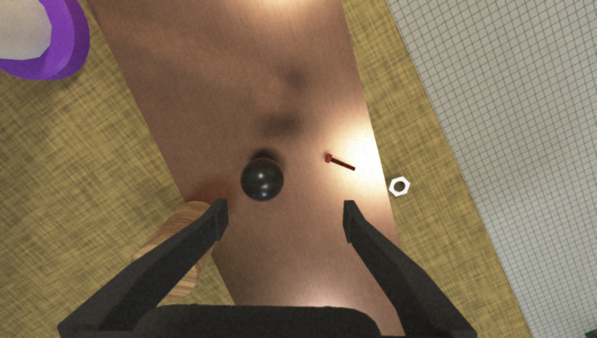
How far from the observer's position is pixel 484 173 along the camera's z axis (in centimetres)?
93.1

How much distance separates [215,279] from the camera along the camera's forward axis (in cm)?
32.9

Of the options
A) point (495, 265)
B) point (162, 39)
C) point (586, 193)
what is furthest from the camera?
point (586, 193)

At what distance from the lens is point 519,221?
98.7cm

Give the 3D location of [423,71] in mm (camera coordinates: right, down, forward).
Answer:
(379, -295, 831)

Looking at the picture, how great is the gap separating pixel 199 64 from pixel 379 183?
21.4 cm

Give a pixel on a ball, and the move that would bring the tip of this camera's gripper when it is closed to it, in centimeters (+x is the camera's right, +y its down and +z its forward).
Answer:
(262, 179), offset (-2.4, -1.7, 7.5)

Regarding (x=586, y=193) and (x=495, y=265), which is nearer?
(x=495, y=265)

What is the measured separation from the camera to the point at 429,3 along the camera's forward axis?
77.7 centimetres

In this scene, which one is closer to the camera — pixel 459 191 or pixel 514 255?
pixel 459 191

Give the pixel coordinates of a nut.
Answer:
[400, 189]

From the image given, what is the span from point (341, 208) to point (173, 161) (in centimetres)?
18.4

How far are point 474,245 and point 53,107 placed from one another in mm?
469

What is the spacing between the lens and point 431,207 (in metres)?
0.302

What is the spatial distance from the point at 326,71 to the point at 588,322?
1.629 meters

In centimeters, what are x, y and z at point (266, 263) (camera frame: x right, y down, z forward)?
(-3.7, 11.0, 32.1)

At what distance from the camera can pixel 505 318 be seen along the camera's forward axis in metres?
0.350

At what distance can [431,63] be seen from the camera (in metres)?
0.824

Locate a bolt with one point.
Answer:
(338, 162)

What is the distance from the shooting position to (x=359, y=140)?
0.278 m
